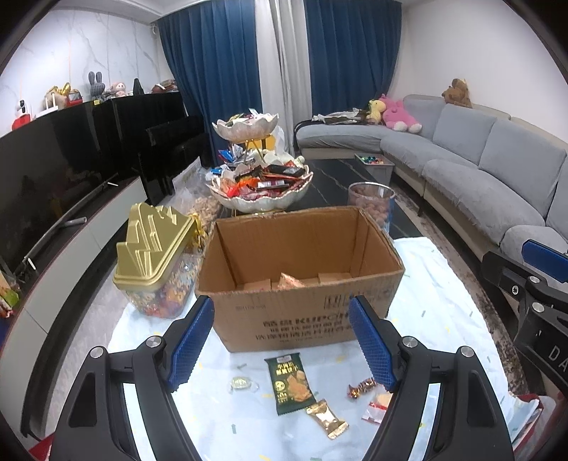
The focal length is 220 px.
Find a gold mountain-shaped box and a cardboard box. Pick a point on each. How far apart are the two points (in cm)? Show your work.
Gold mountain-shaped box: pixel (158, 232), depth ≈ 35.0 cm
Cardboard box: pixel (336, 250), depth ≈ 37.2 cm
Difference in the image plane ≈ 31.8 cm
Depth difference = 37.2 − 35.0 = 2.2 cm
Total distance = √(difference in the image plane² + depth difference²) = √(31.8² + 2.2²) = 31.9 cm
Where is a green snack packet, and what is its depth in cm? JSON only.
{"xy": [290, 386], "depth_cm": 24.6}
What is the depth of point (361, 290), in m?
0.22
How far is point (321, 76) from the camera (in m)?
2.00
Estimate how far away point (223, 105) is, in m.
2.15
